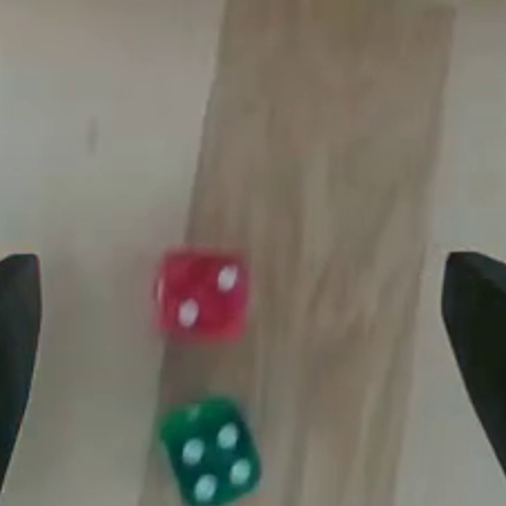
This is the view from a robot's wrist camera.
The width across the tiny red die at (206, 279) works out to 15 millimeters.
A gripper closing on the tiny green die at (210, 444) needs an opening of about 13 millimeters.
